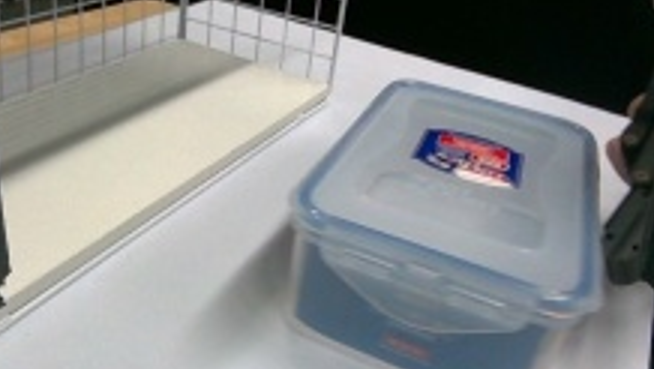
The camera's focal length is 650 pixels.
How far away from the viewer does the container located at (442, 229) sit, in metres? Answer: 0.280
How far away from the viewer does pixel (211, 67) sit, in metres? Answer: 0.531
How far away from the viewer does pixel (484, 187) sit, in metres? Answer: 0.316
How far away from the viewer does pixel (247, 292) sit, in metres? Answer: 0.321
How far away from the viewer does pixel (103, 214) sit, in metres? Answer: 0.330
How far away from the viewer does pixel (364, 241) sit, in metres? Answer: 0.267
